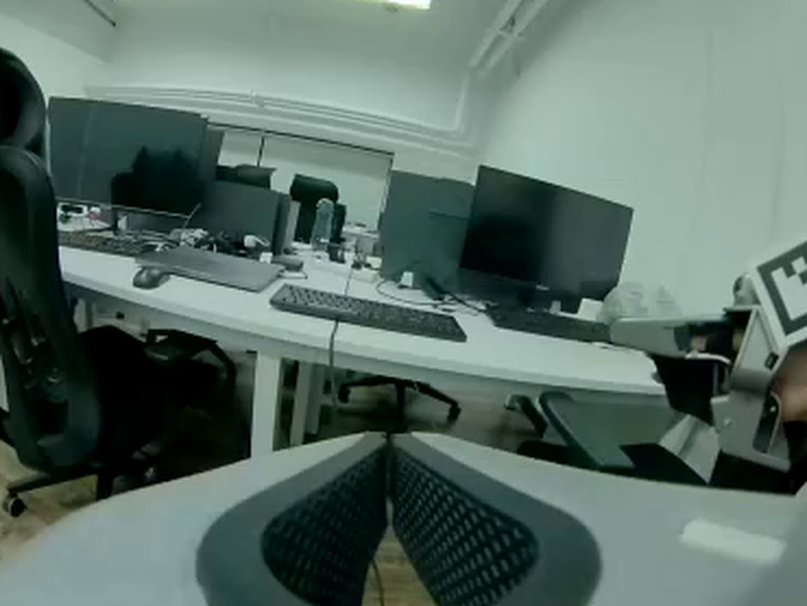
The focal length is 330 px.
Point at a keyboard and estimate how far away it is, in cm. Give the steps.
Position in the image: (367, 314)
Edges: (274, 295), (462, 331)
Span in the image = sqrt((462 - 274)^2 + (331 - 295)^2) = 191 px
Actual span ≈ 43.8 cm
Depth = focal length * actual span / span in the image = 330 * 43.8 / 191 = 75.7 cm
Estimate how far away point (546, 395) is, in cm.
61.8
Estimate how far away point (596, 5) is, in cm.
172.3
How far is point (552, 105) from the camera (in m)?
2.264
